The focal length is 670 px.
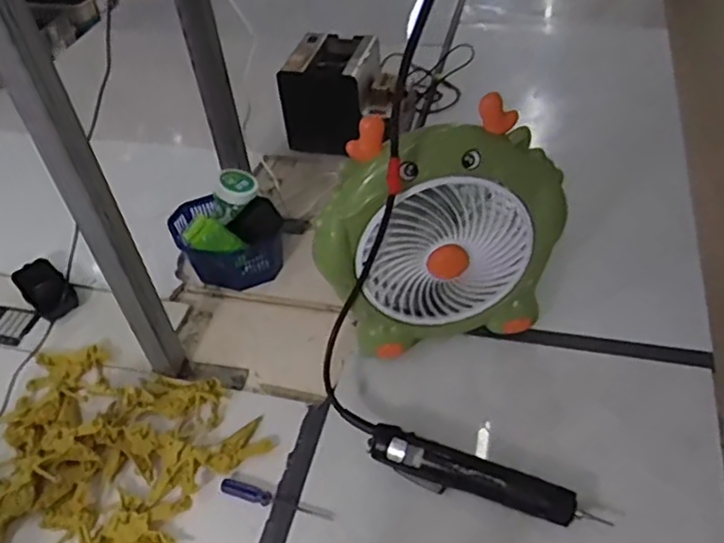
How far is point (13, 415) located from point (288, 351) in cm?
30.8

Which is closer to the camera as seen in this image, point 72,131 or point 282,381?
point 72,131

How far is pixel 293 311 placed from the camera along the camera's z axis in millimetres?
823

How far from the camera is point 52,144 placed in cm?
54.3

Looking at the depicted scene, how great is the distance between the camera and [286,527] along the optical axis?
63.5cm

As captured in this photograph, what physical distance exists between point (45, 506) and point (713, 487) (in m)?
0.650

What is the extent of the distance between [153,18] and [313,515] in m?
0.883

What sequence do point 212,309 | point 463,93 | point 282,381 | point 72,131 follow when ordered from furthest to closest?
point 463,93
point 212,309
point 282,381
point 72,131

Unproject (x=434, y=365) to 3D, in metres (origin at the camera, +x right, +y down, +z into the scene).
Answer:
(0.078, 0.101, 0.719)

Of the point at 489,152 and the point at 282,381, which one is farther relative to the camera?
the point at 282,381

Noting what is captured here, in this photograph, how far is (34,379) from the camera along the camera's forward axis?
0.782 meters

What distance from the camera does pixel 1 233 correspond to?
113.7cm

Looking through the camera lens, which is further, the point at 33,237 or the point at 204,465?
the point at 33,237

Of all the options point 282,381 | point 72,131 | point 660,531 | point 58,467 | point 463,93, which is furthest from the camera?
point 463,93

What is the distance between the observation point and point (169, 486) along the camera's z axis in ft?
2.177

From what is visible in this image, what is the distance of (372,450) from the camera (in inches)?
26.07

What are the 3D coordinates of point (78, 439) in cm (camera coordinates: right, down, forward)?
(-29.0, 17.2, 68.3)

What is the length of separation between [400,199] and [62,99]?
0.999ft

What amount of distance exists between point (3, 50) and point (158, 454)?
0.406 meters

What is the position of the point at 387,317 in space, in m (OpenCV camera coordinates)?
(0.027, 0.048, 0.707)

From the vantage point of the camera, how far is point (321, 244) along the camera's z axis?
2.169 ft

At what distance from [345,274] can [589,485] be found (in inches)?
12.19

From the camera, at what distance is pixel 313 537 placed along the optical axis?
0.621 m
